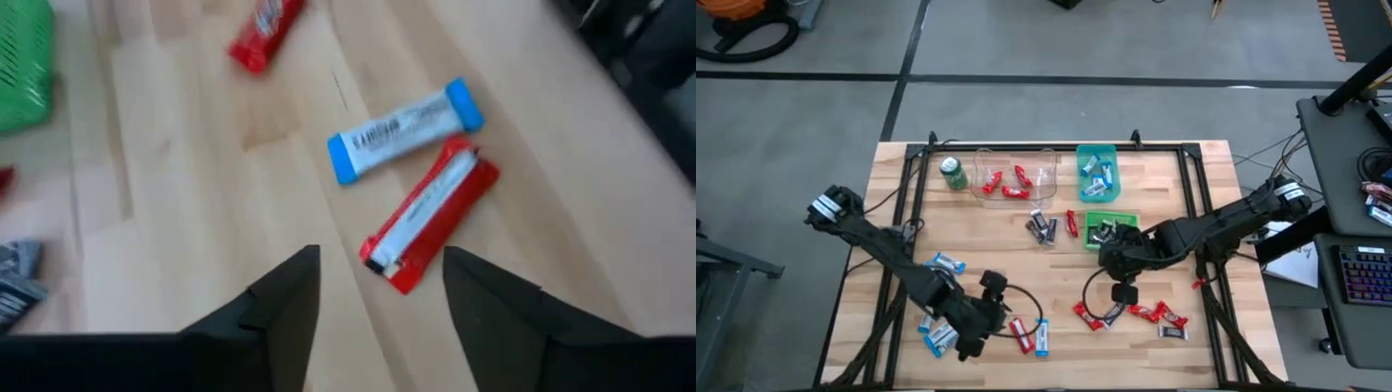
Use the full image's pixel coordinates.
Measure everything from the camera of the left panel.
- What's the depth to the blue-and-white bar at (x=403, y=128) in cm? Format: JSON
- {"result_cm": 21.4}
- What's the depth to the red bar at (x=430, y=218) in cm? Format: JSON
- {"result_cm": 19.2}
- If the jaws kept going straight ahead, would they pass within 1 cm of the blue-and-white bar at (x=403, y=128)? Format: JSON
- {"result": false}
